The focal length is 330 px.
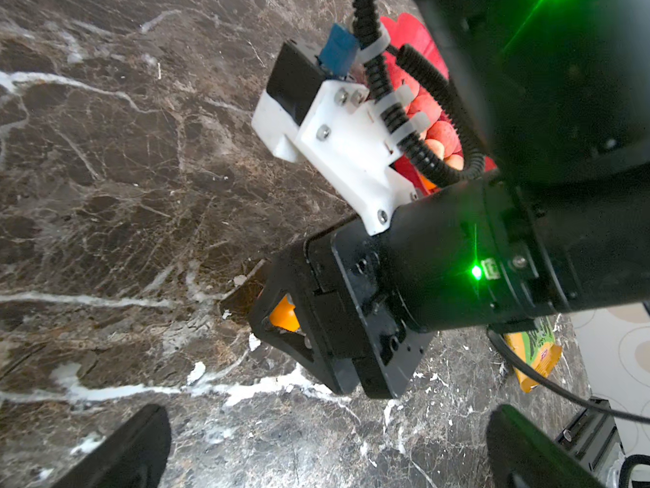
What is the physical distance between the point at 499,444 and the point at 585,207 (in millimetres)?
68

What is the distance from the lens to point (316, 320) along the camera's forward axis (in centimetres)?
14.0

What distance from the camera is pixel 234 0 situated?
0.934 ft

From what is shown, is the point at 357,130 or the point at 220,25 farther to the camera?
the point at 220,25

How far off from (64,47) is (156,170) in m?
0.08

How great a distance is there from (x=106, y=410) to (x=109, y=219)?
0.09m

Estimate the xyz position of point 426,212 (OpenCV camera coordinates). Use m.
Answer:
(0.041, -0.012, 0.131)

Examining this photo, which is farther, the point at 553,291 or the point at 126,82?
the point at 126,82

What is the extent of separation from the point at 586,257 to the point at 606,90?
5.2cm

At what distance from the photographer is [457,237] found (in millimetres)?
119

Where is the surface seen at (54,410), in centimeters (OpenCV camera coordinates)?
(-12.3, 7.1, 15.0)

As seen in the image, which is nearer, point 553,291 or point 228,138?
point 553,291

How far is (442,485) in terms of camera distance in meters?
0.29

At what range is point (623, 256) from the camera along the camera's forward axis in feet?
0.30

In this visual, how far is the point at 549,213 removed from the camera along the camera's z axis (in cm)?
10.0

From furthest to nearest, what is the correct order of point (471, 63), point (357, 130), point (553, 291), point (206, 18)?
point (206, 18), point (357, 130), point (553, 291), point (471, 63)

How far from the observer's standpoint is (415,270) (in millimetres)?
130

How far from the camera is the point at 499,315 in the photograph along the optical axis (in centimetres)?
12.0

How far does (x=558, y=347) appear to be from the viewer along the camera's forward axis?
502 millimetres

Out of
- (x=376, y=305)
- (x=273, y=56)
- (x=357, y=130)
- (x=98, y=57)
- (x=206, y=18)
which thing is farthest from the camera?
(x=273, y=56)

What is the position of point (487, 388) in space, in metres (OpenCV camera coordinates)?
(0.190, 0.157, 0.382)

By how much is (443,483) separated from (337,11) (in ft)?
1.58

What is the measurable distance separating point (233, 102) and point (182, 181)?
81 millimetres
